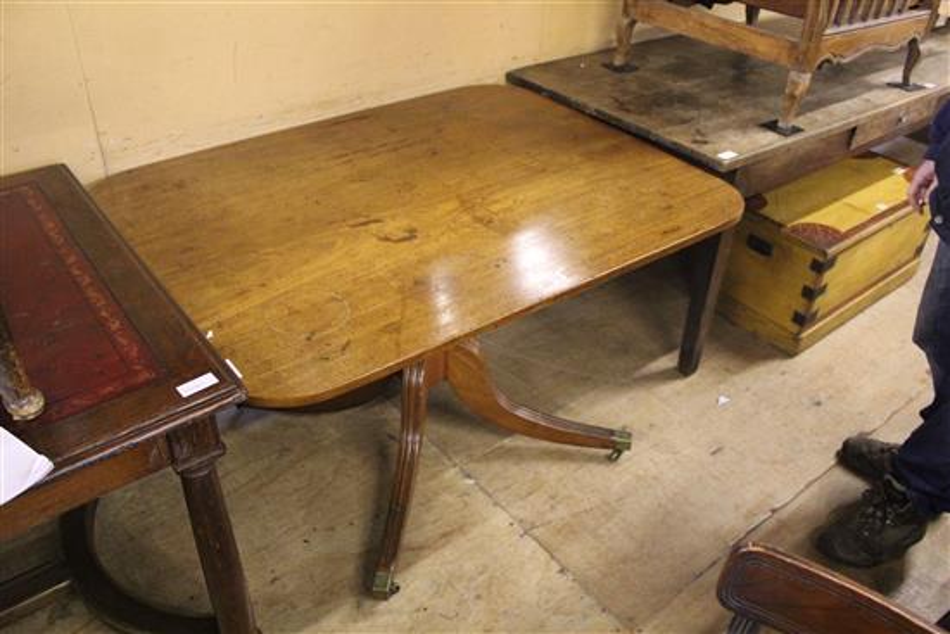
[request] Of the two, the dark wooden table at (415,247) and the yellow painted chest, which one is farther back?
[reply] The yellow painted chest
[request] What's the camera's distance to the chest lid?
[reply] About 3.40 m
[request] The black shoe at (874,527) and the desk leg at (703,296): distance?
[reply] About 0.78 m
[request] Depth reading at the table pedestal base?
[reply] About 2.74 m
